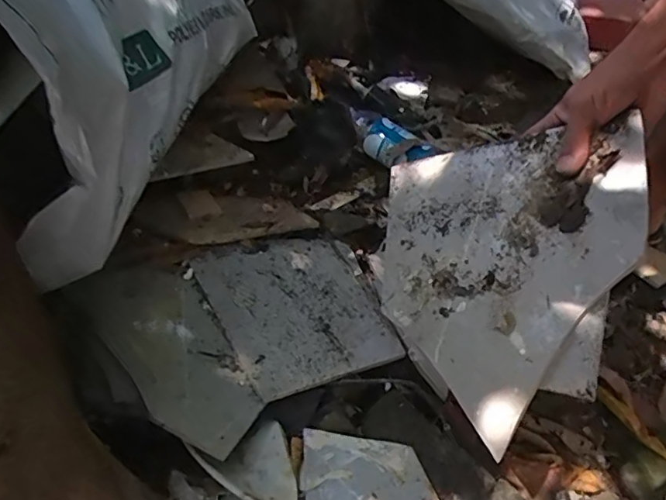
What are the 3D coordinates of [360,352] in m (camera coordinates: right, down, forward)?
(0.035, 0.128, 0.680)

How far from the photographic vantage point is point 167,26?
0.78 meters

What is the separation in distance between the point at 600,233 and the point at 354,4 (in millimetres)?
832

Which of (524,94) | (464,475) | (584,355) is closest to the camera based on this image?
(584,355)

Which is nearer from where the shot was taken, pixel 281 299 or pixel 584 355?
pixel 584 355

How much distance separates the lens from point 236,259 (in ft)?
2.52

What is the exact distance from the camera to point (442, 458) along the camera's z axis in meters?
0.55

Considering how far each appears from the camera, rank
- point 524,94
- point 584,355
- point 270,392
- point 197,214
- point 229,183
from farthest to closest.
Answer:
point 524,94 > point 229,183 > point 197,214 > point 270,392 > point 584,355

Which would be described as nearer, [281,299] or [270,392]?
[270,392]

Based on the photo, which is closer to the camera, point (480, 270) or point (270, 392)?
point (480, 270)

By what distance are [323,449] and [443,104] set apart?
30.19 inches

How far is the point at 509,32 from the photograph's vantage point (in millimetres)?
1077

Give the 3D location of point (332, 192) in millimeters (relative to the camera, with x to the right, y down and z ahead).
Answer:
(-1, -96, 938)

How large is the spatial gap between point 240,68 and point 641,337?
85.8cm

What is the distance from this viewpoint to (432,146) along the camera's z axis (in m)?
0.91

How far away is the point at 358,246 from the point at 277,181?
0.19 metres

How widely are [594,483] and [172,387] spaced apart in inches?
19.60

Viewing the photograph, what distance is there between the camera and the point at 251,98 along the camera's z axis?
98.9cm

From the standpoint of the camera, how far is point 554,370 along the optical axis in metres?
0.48

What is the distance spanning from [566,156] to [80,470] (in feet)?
1.56

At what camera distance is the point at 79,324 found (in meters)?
0.62

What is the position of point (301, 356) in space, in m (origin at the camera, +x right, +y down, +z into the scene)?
(-0.037, 0.128, 0.653)

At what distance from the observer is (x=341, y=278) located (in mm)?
786
